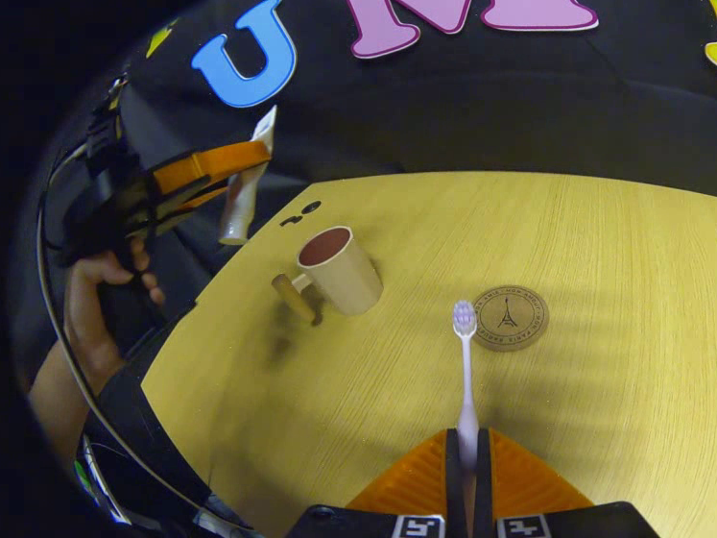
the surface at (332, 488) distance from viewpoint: 0.24 m
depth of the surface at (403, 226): 0.52 m
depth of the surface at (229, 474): 0.32 m
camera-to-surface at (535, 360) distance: 0.25 m
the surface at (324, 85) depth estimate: 0.51 m
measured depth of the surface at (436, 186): 0.57 m
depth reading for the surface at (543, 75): 0.30 m
